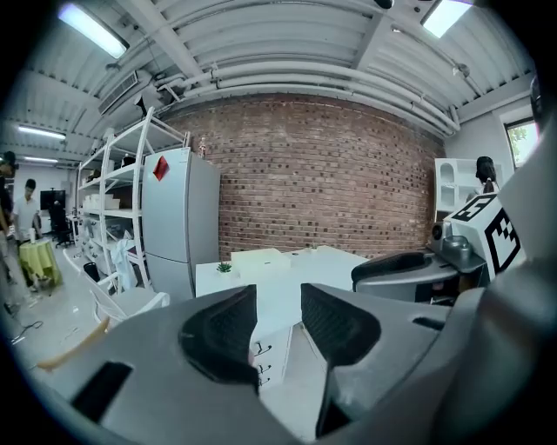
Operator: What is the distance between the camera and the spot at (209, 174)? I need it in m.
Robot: roughly 1.087 m
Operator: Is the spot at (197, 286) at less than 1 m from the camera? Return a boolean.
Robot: true
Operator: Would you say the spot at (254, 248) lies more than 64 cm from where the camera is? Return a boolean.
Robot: true
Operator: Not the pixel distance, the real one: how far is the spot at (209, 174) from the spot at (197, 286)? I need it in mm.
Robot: roughly 965 mm
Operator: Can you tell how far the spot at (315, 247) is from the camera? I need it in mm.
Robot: roughly 1112 mm
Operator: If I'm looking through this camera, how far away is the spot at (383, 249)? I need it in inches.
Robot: roughly 54.8 in
